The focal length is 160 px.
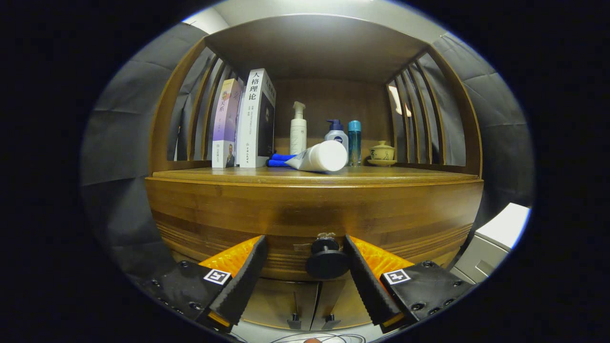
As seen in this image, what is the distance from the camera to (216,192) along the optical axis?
0.14 metres

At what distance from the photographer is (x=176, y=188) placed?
13.8 cm

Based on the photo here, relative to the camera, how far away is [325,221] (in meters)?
0.14

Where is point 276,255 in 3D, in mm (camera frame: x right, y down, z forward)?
(-34, 94, 144)

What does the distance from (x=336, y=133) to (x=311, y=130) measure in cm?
12.7

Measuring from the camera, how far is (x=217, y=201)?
0.455 ft

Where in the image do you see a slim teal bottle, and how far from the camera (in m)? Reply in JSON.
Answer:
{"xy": [354, 140], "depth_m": 0.386}

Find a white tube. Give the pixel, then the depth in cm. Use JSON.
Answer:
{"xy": [320, 157], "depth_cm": 16.3}

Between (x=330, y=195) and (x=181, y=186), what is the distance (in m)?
0.17

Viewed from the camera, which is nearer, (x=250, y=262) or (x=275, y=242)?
(x=250, y=262)

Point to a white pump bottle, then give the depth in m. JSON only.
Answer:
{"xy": [299, 128], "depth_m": 0.369}

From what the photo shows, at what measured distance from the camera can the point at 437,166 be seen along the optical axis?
0.26 metres

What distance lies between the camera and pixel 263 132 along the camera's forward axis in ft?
1.07

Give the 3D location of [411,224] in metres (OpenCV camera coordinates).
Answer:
(0.115, 0.060, 0.140)

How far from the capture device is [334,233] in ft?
0.46

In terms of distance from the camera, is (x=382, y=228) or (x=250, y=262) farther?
(x=382, y=228)

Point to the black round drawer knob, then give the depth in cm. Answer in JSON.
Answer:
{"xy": [327, 261], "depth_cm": 11.2}

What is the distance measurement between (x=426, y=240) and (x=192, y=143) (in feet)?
1.44

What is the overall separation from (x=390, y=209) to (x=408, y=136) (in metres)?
0.35

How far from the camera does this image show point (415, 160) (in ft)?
1.15

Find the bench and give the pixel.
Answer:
(405,175)

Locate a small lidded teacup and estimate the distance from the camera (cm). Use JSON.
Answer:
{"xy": [382, 153], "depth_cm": 38.3}

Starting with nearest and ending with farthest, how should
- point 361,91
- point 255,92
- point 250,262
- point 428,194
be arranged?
1. point 250,262
2. point 428,194
3. point 255,92
4. point 361,91
